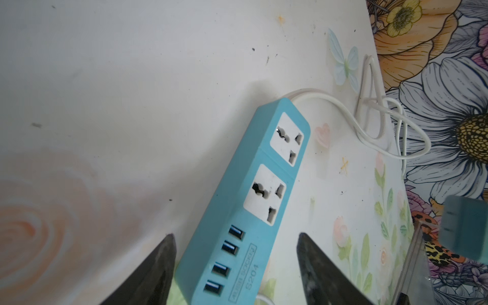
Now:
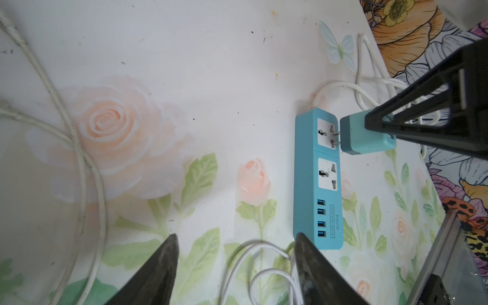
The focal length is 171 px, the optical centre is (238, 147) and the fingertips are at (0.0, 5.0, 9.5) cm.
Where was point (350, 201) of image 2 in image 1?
[345, 248]
